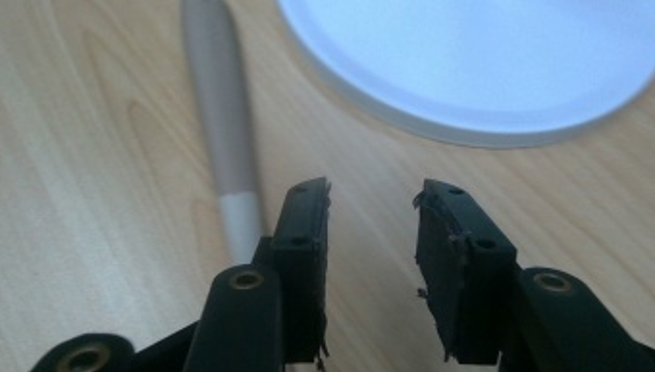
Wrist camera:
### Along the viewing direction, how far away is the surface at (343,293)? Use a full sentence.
The range from the camera to the surface at (343,293) is 159 millimetres.

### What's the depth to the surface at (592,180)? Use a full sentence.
The surface at (592,180) appears at a camera distance of 183 millimetres.

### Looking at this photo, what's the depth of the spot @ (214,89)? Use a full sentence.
The spot @ (214,89) sits 188 millimetres from the camera.

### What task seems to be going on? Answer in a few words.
Unclear, perhaps moving tabletop items

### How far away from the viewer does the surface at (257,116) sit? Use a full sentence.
From where the picture was taken, the surface at (257,116) is about 191 millimetres away.

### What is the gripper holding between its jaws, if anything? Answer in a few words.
Nothing

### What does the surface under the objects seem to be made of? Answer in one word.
Wood

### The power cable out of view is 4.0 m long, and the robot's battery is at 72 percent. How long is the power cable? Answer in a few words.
4.0 m

